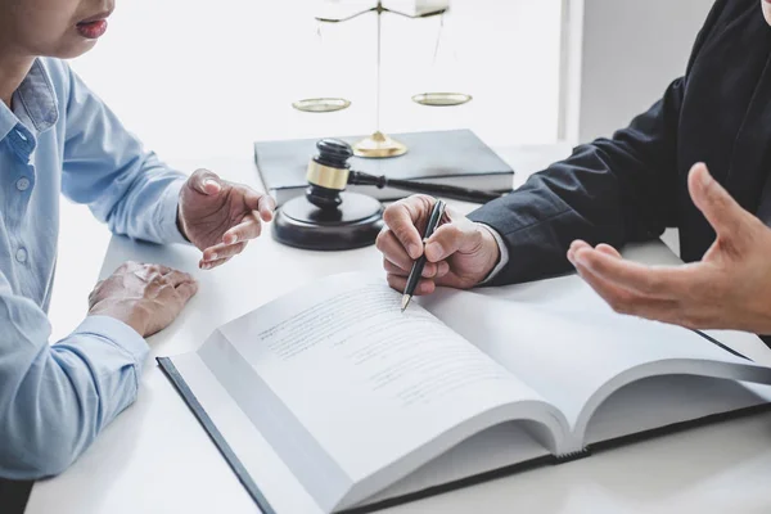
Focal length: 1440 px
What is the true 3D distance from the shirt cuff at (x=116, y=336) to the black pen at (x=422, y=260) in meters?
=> ~0.28 m
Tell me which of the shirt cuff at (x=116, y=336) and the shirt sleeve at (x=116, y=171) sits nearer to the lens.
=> Looks like the shirt cuff.
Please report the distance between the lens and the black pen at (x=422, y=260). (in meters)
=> About 1.32 m.
